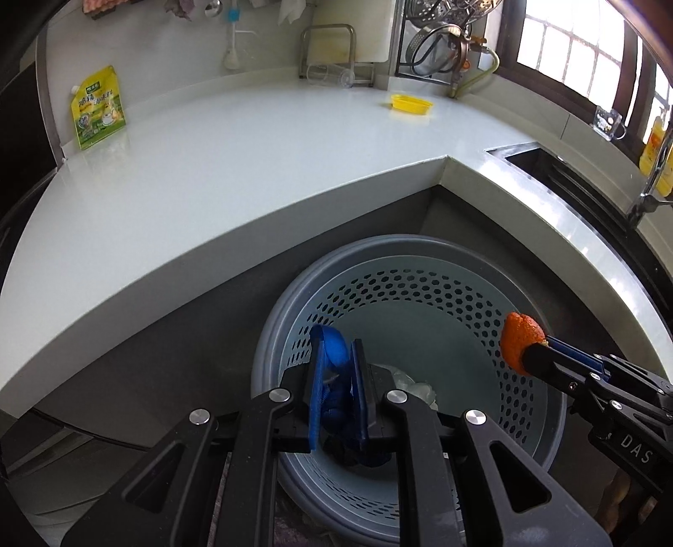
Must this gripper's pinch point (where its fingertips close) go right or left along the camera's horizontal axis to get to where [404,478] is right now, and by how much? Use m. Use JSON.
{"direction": "right", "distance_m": 0.017}

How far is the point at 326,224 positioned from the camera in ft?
0.61

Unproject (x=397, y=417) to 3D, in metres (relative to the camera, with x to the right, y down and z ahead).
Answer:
(0.019, 0.042, 0.071)

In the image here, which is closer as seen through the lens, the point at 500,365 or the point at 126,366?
the point at 126,366

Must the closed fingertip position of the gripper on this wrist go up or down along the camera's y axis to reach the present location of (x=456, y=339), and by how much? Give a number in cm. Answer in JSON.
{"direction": "down", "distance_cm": 4.0}

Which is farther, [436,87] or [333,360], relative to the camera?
[436,87]

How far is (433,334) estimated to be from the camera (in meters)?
0.32

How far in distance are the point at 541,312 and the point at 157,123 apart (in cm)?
61.6

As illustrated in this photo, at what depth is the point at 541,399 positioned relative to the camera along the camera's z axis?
16.8cm

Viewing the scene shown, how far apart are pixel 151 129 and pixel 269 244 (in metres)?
0.37

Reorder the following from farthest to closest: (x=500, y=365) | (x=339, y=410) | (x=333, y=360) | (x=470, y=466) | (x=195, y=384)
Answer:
(x=500, y=365) → (x=195, y=384) → (x=333, y=360) → (x=339, y=410) → (x=470, y=466)

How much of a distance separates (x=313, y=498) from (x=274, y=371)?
0.09 meters

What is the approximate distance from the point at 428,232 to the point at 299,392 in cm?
30.2

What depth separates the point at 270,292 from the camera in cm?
20.5

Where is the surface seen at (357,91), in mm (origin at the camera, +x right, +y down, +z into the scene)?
(44, -398, 434)

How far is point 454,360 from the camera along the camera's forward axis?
31.2 cm

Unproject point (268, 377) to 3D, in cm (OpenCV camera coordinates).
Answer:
(-4.3, 6.0, 15.0)

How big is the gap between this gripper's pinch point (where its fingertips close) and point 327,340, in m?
0.006

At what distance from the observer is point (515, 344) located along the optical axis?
0.410ft

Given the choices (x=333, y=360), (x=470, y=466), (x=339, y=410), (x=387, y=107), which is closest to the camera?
(x=470, y=466)

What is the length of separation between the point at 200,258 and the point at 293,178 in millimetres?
85

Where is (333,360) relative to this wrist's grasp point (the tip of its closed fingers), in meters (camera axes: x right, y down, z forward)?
(-0.001, 0.004, -0.007)

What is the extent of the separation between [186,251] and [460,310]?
0.28 meters

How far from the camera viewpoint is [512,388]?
216mm

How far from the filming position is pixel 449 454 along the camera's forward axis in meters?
0.06

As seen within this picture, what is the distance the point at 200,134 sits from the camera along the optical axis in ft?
0.79
